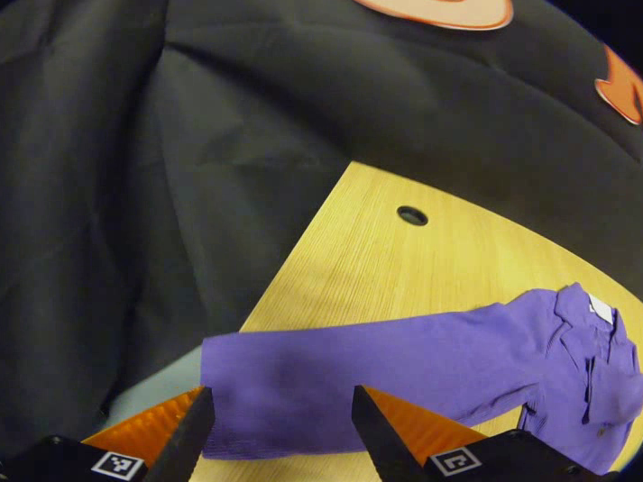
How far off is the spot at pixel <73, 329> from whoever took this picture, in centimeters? 35.7
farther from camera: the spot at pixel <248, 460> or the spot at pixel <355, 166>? spot at pixel <355, 166>
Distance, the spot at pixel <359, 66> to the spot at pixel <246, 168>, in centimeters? 36.5
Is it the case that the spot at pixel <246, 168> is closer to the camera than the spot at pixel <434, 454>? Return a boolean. false
